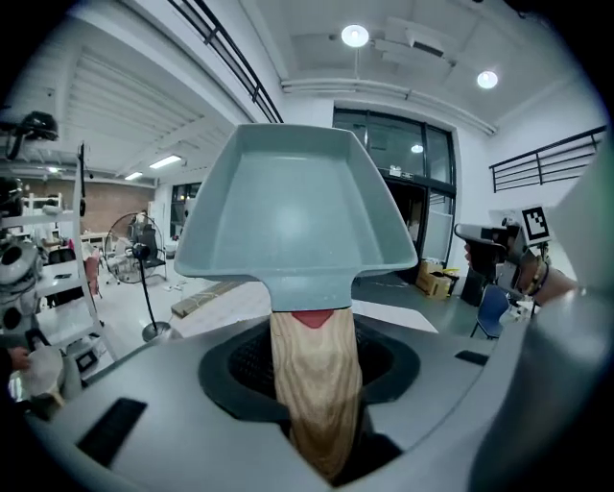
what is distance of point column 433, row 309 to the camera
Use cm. 219.1 centimeters
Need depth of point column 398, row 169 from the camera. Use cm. 322.9 centimeters
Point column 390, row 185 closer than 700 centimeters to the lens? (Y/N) Y
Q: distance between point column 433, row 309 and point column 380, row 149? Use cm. 421.3 centimeters
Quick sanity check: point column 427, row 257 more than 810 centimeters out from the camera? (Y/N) N
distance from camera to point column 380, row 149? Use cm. 341.9 centimeters
